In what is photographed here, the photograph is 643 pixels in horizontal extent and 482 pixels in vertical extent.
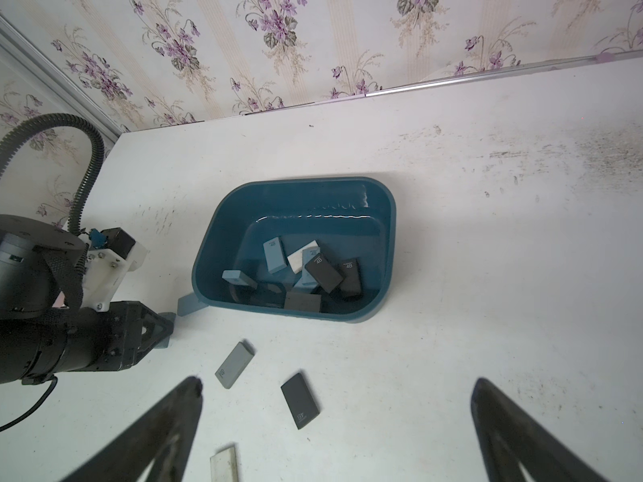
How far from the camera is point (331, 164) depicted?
44.8 centimetres

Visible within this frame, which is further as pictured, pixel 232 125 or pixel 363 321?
pixel 232 125

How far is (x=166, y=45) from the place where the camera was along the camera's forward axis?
1.745 ft

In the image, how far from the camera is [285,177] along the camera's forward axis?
18.31 inches

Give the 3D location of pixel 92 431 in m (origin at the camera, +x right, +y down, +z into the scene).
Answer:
(-0.296, 0.230, 0.362)

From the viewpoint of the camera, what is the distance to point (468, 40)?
0.438m

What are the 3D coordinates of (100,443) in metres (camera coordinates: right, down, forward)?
(-0.277, 0.237, 0.351)

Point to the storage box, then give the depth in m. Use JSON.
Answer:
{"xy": [226, 225], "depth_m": 0.389}

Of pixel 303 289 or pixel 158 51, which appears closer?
pixel 303 289

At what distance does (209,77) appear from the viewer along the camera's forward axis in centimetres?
56.8

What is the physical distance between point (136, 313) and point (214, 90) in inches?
18.65

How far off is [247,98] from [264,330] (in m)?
0.469

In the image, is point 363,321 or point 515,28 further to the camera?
point 515,28

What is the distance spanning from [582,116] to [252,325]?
516mm

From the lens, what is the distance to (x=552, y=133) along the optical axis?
354 mm

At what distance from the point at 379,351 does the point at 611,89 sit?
0.460 m

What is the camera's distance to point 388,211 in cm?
33.1

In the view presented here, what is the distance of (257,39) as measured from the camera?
1.619 feet
